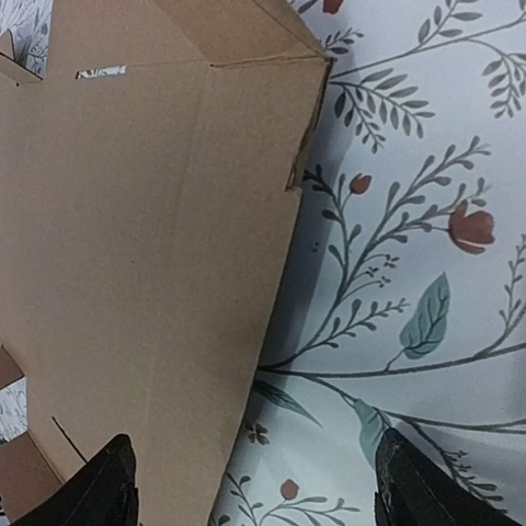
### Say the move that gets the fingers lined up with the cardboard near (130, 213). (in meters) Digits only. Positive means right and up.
-0.054, 0.040

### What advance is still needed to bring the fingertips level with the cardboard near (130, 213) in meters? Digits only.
0.091

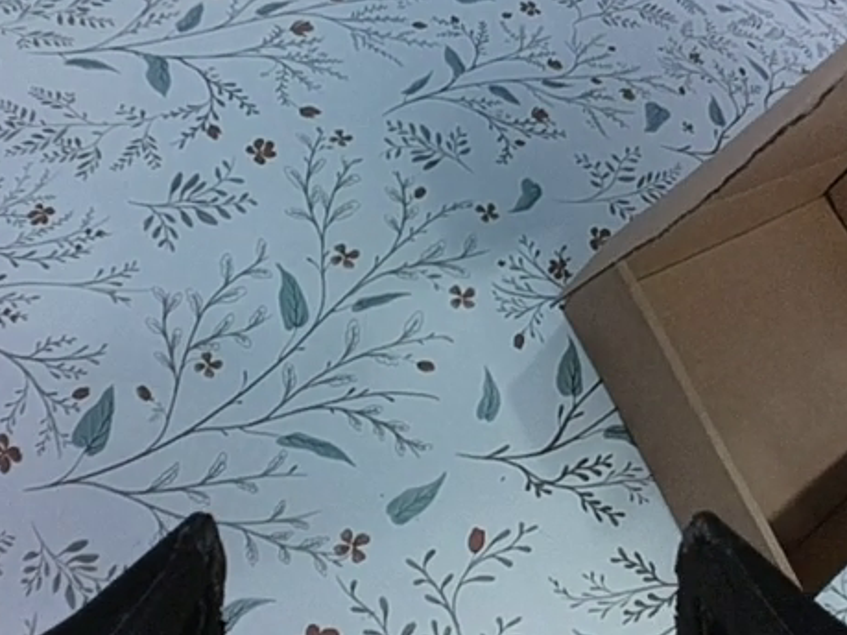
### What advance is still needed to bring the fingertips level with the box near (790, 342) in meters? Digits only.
0.222

